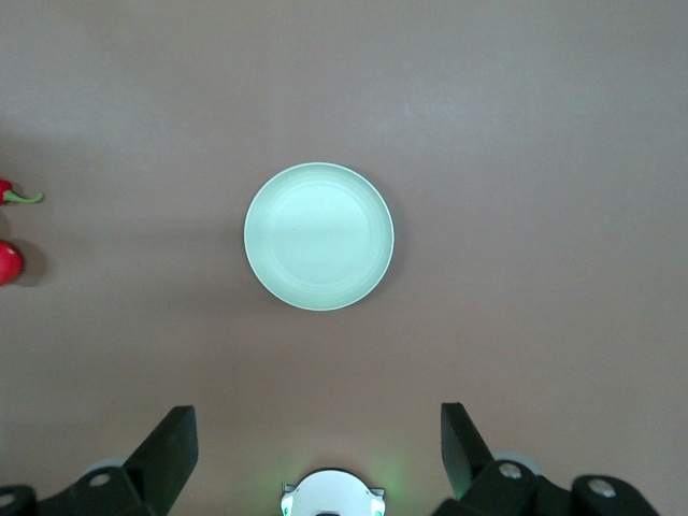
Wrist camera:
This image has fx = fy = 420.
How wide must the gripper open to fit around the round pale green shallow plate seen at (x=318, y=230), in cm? 22.4
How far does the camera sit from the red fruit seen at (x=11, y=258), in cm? 63.4
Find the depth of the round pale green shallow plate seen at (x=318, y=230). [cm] 63.6
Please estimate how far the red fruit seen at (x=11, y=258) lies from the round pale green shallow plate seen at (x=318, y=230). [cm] 47.5
